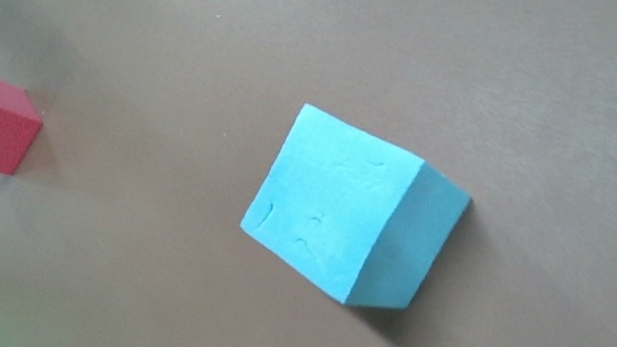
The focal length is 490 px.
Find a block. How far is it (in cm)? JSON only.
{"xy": [351, 210], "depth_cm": 18.6}
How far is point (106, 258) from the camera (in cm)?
35.1
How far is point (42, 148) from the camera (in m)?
0.42
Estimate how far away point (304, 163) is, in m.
0.20
